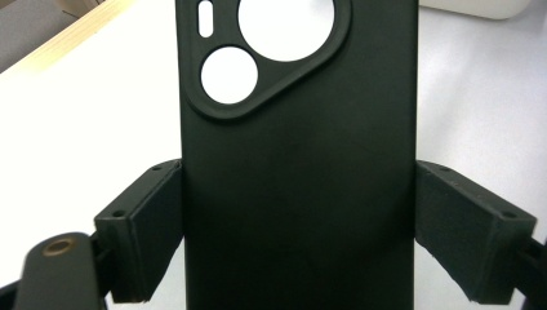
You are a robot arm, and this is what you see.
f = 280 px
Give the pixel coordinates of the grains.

I can't find the grains in this picture.

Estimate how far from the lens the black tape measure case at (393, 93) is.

I don't see a black tape measure case.

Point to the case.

(299, 160)

